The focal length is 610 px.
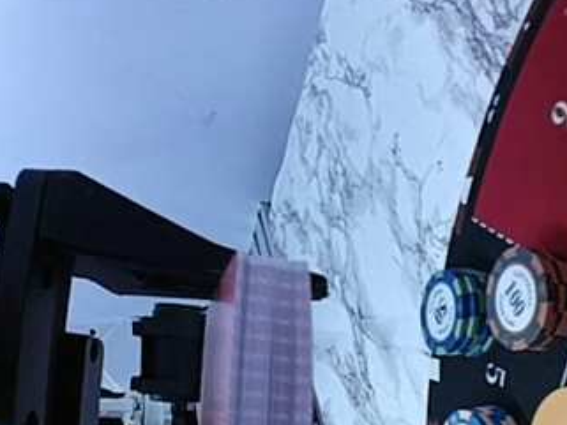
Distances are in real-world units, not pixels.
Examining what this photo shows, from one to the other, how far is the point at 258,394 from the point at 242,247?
67.1cm

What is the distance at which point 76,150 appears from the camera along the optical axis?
2.212 feet

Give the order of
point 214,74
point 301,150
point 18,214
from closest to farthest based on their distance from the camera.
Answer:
1. point 18,214
2. point 301,150
3. point 214,74

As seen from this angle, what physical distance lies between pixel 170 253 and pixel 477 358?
171 millimetres

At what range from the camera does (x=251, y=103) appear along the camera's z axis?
67.2cm

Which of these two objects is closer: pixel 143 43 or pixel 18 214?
pixel 18 214

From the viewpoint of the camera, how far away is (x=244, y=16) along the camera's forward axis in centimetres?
61.4

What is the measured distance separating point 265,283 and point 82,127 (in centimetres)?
59.2

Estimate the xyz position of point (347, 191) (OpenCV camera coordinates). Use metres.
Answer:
(0.048, -0.016, 0.459)

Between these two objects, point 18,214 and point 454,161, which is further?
point 454,161

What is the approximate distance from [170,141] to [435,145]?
1.365 feet

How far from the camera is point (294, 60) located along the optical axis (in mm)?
650

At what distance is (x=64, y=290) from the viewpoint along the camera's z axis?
0.559ft

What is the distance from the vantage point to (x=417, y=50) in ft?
1.199

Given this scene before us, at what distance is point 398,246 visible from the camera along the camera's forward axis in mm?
364

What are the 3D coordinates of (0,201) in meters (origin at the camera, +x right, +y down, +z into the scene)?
(-0.076, -0.002, 0.152)

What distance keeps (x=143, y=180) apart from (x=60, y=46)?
0.187 metres

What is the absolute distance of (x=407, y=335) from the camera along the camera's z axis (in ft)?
1.123

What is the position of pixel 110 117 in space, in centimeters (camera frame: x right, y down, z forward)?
(-19.4, -10.4, 65.9)

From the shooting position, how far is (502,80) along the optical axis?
0.269 metres

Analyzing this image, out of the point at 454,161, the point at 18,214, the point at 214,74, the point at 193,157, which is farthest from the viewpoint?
the point at 193,157

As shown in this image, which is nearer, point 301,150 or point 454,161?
point 454,161

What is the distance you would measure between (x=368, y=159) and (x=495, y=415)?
0.229 meters
